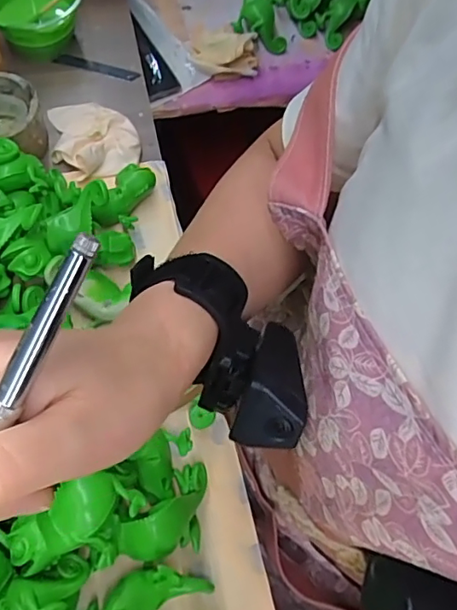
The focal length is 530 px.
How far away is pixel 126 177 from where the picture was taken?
0.50 metres

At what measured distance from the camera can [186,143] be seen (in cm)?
66.7

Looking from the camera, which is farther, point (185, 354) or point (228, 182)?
point (228, 182)

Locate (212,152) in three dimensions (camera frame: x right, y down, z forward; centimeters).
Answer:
(-2.1, -20.2, 68.0)

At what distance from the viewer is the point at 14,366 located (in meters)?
0.16

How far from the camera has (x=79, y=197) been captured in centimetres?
43.2

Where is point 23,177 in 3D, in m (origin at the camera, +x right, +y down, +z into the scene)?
(-0.183, -0.113, 0.450)

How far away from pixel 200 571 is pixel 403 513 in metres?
0.24

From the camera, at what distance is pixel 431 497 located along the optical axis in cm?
20.6

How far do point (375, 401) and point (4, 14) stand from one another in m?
0.61

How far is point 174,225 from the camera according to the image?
1.716 ft

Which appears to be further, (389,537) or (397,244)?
(389,537)

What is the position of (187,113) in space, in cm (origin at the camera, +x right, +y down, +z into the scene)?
(-5.3, -24.7, 65.7)

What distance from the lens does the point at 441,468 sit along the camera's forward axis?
0.20 metres

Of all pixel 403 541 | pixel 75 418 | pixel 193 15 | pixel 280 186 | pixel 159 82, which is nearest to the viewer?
pixel 75 418

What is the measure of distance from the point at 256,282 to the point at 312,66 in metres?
0.53

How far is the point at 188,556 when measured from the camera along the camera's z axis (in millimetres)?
419

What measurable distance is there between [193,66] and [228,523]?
20.84 inches

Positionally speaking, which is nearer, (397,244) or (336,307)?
(397,244)

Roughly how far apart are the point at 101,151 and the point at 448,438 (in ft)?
1.44

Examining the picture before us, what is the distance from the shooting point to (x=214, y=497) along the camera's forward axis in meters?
0.43

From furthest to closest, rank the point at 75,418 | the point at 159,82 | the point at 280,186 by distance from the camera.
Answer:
the point at 159,82, the point at 280,186, the point at 75,418

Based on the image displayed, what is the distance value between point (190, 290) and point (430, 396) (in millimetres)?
103
